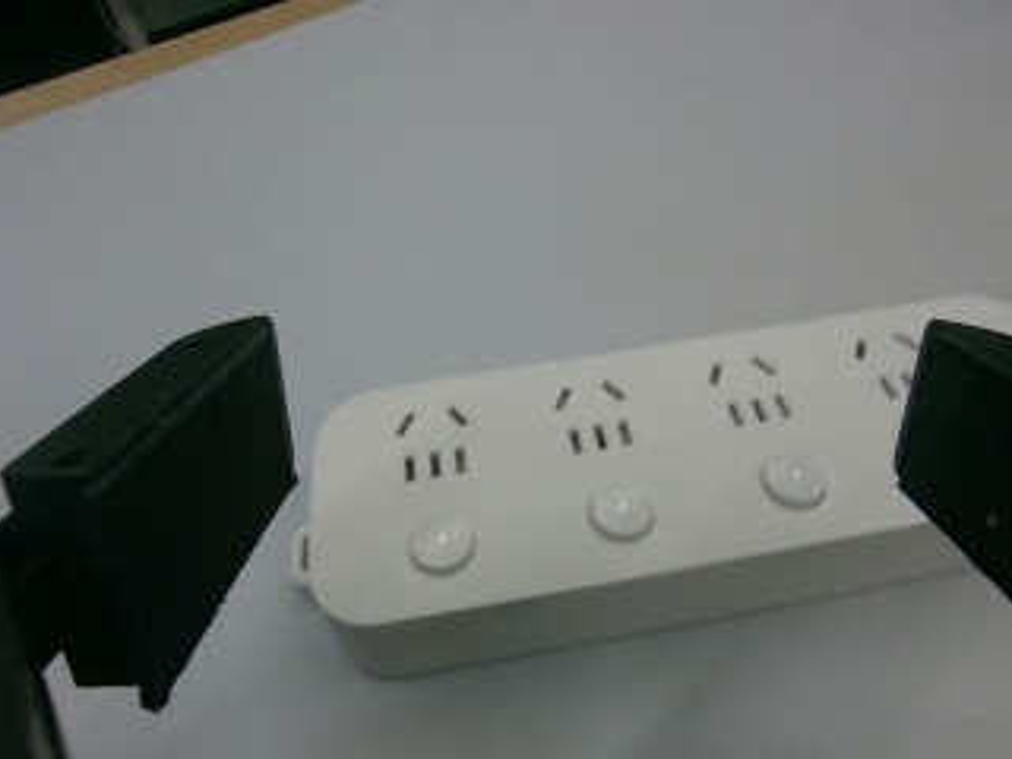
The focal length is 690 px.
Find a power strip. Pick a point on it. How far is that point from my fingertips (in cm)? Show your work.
Where the fingertips would meet: pixel (605, 392), depth ≈ 11.2 cm
Power strip: pixel (602, 498), depth ≈ 16.2 cm
Forward = object depth - fingertip depth = 16.2 - 11.2 = 5.0 cm
Right of the fingertips ≈ 0.4 cm
Down from the fingertips ≈ 2.6 cm
Distance = √(forward² + right² + down²) = √(5.0² + 0.4² + 2.6²) = 5.6 cm
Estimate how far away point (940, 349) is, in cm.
8.6
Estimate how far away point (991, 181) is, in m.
0.290
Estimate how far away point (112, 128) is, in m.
0.370
